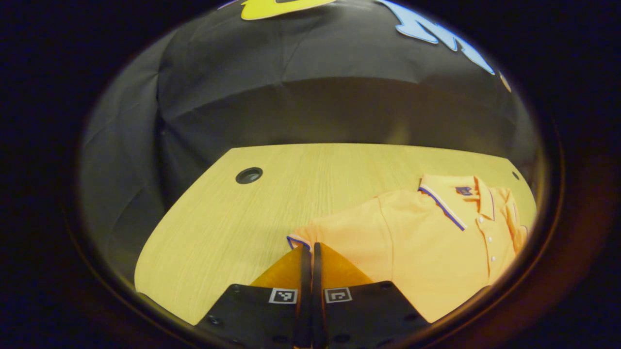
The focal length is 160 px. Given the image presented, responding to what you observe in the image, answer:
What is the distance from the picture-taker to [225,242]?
15.3cm

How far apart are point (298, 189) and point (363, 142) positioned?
0.233 meters

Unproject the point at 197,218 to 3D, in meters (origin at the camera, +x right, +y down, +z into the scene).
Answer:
(-0.176, 0.070, 0.186)

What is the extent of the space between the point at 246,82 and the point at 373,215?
17.02 inches

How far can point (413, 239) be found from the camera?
139 millimetres

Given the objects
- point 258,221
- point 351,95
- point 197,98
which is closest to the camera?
point 258,221

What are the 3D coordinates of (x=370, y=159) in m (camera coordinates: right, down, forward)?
(0.119, -0.043, 0.291)

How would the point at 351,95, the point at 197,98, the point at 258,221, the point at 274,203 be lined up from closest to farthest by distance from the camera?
the point at 258,221
the point at 274,203
the point at 351,95
the point at 197,98

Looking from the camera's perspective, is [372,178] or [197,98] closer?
[372,178]

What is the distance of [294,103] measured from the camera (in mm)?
328

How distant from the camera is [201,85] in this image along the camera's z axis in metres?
0.311

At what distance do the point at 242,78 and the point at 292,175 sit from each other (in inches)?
12.88

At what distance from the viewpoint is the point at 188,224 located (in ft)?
0.568

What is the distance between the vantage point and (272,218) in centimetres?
18.8

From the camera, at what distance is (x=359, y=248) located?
0.471ft

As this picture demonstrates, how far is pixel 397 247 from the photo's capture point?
0.444 feet

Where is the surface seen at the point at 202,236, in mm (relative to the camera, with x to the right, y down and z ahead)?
(-147, 88, 158)

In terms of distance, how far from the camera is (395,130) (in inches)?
12.67

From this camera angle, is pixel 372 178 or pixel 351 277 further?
pixel 372 178

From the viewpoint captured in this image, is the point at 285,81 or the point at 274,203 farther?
the point at 285,81

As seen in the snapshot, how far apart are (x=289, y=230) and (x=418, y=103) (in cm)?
39.6

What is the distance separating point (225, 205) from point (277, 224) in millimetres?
97

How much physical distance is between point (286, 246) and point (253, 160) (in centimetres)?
24.7
